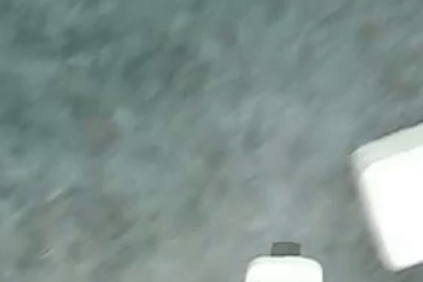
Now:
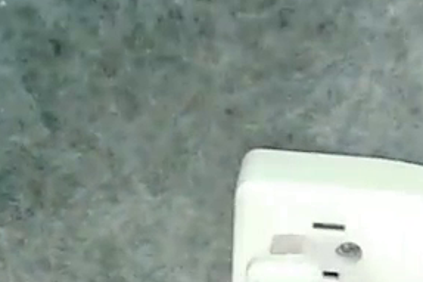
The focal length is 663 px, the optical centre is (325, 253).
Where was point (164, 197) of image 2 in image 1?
[280, 104]
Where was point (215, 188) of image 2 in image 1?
[329, 102]
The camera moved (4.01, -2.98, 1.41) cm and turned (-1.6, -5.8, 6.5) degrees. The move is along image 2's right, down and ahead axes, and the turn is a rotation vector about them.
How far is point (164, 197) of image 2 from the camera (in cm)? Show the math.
In image 1: (280, 104)
Lens distortion: small
Without the rotation = (280, 104) rotated by (1.6, 5.8, -6.5) degrees = (329, 87)
Shift in x = 329 − 164 = 165 px
Pixels from centre = 329 − 325 = 4 px
Depth = (focal length × move right − pixels from centre × move ahead) / shift = (663 × 4.01 − 4 × 1.41) / 165 = (2658.63 − 5.64) / 165 = 2652.99 / 165 = 16.1 cm
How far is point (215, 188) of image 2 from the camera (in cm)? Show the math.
In image 1: (329, 102)
Lens distortion: small
Without the rotation = (329, 102) rotated by (1.6, 5.8, -6.5) degrees = (378, 78)
Shift in x = 378 − 215 = 163 px
Pixels from centre = 378 − 325 = 53 px
Depth = (focal length × move right − pixels from centre × move ahead) / shift = (663 × 4.01 − 53 × 1.41) / 163 = (2658.63 − 74.73) / 163 = 2583.9 / 163 = 15.9 cm
